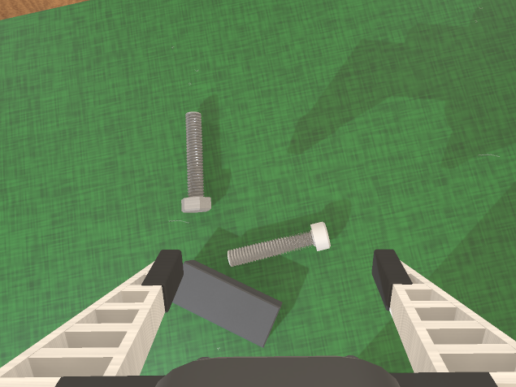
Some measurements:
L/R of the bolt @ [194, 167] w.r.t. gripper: Left
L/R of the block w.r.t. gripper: Left
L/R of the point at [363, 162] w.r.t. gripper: Right
